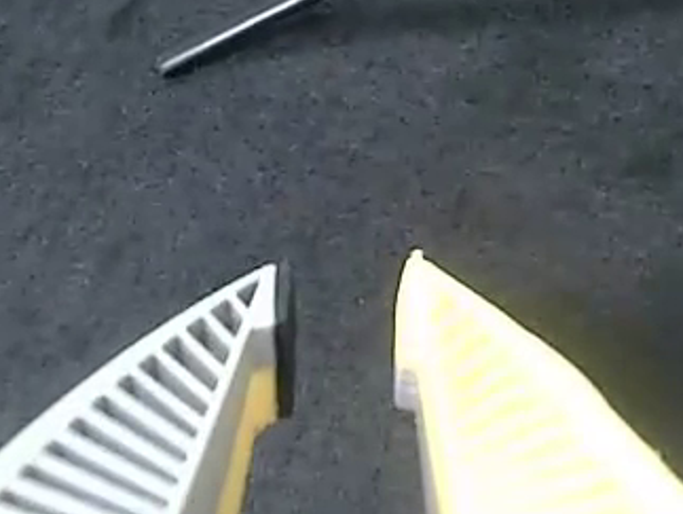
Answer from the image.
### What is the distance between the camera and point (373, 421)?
15.7 centimeters

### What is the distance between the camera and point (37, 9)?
18.6 centimeters

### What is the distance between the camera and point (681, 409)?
14.6 centimeters

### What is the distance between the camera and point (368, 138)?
16.4 centimeters

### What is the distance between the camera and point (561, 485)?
9.4 centimeters

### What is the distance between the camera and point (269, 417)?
11.9 centimeters

